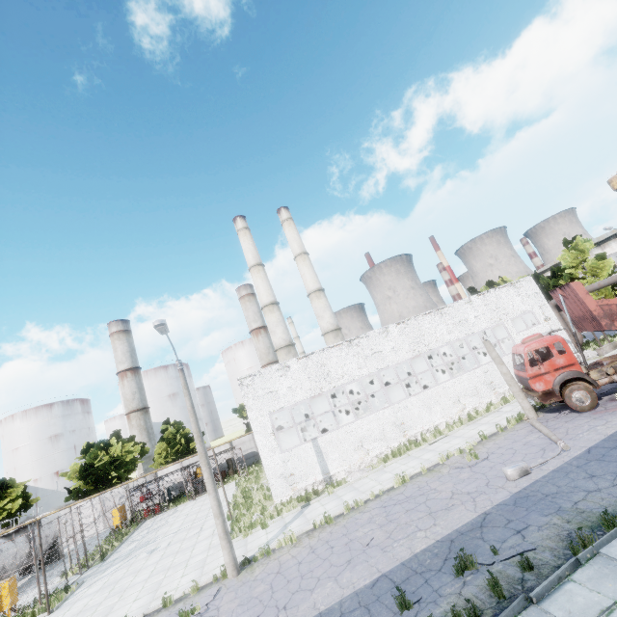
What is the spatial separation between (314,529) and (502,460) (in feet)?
28.2

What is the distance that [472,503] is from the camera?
10.7 m

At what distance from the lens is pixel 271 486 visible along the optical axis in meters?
18.2

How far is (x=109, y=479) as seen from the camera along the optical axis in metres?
37.3

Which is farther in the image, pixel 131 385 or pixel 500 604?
pixel 131 385

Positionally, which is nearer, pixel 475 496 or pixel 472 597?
pixel 472 597

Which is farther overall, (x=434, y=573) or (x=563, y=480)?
(x=563, y=480)

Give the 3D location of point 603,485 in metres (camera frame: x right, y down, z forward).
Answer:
(8.62, 5.16, 9.00)

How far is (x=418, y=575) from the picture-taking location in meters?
8.30

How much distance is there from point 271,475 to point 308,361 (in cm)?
726

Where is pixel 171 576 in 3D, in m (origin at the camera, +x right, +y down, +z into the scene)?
(-6.41, 12.52, 14.39)

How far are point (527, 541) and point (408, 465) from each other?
9.28 meters

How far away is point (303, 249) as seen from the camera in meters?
46.0

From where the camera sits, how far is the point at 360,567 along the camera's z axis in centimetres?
962

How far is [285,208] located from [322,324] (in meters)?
19.2

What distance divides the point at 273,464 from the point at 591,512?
1477 cm

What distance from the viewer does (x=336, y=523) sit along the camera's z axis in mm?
13281

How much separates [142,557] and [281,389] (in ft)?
42.5

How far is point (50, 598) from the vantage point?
54.7ft

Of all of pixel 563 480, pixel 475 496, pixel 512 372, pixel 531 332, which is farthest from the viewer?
pixel 531 332

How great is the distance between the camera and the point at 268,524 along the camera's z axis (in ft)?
52.0

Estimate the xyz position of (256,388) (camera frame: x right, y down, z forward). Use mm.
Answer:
(-3323, 5186, 19875)

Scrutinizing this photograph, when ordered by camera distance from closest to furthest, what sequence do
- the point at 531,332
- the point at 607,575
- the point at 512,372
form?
the point at 607,575, the point at 512,372, the point at 531,332
